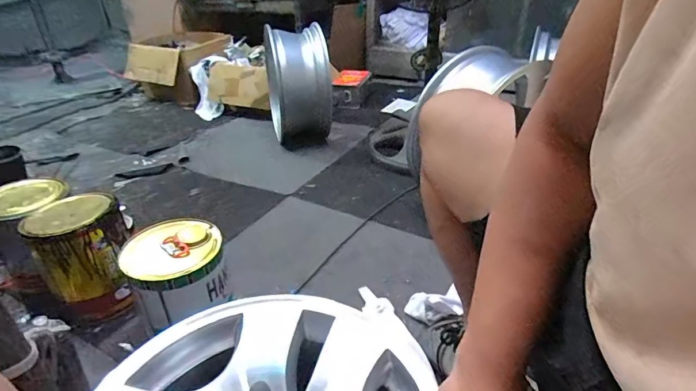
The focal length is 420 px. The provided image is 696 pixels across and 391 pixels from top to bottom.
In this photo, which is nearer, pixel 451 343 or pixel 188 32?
pixel 451 343

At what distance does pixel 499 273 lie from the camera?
38.2 centimetres

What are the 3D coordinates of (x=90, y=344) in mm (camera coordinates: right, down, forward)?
(-491, 284, 796)

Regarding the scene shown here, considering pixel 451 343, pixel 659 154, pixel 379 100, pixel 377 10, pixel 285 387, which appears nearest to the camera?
pixel 659 154

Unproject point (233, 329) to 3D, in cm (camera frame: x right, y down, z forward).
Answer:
(-16.2, 19.1, 59.4)

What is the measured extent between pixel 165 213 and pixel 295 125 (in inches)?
24.21

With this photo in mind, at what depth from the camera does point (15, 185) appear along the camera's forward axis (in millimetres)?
892

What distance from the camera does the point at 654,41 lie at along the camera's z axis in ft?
0.72

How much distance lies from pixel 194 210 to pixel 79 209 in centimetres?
42.4

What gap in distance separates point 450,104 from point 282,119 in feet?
3.45

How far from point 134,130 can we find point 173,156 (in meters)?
0.43

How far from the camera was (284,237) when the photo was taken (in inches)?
39.87

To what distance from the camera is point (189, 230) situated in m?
0.76

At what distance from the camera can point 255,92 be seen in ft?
5.75

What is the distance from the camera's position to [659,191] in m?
0.21

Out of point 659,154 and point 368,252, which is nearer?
point 659,154

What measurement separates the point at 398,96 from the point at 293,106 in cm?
66.2

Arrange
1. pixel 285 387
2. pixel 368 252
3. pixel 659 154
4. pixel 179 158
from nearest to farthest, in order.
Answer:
pixel 659 154 < pixel 285 387 < pixel 368 252 < pixel 179 158

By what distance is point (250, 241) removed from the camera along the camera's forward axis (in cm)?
101.3

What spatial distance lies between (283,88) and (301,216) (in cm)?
51.9

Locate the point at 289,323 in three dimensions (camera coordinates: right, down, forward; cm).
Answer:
(-8.2, 18.0, 58.7)

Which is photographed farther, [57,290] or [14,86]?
[14,86]

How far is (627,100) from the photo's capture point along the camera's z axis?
0.779ft
